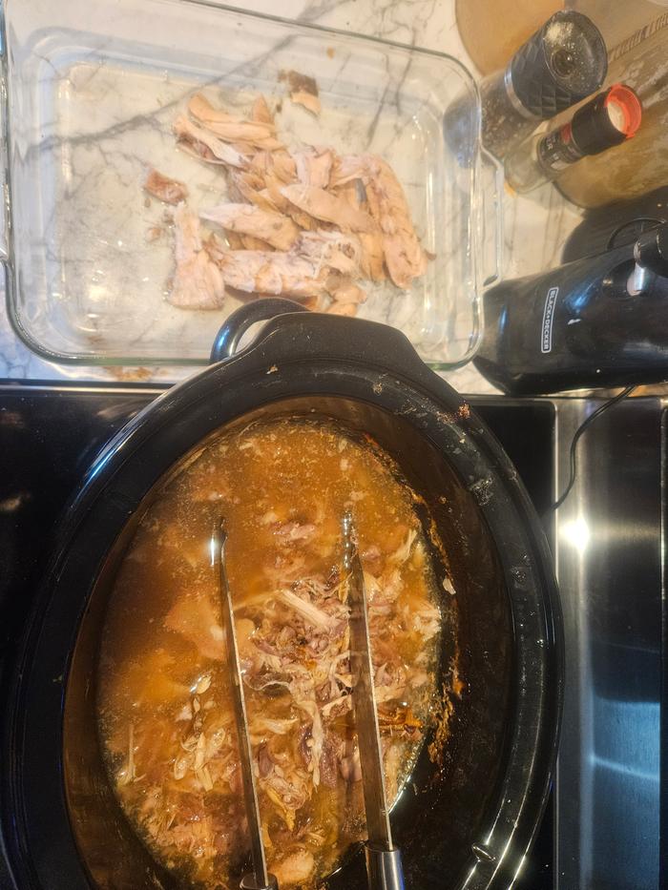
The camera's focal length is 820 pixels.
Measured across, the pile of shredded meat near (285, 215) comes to 19 cm.
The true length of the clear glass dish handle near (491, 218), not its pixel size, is 9 cm.
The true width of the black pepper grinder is 5 cm.
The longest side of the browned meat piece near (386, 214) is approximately 9 cm.
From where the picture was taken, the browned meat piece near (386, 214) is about 56 cm away.
